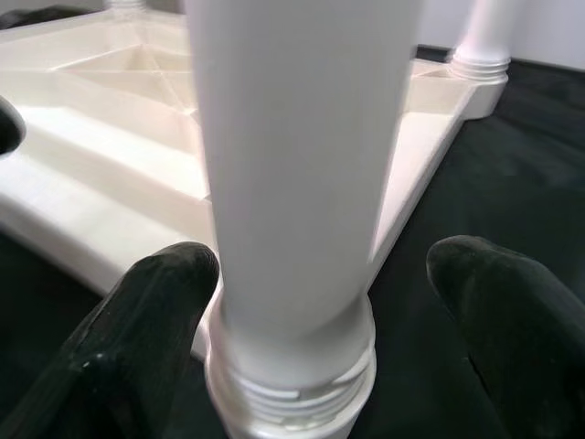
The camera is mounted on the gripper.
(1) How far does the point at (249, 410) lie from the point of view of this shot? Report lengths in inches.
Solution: Somewhere near 3.6 in.
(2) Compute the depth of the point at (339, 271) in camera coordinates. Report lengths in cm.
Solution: About 7.5 cm.
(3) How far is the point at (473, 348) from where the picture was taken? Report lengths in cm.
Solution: I'd say 7.8 cm.
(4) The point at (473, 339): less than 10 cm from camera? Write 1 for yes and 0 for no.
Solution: 1
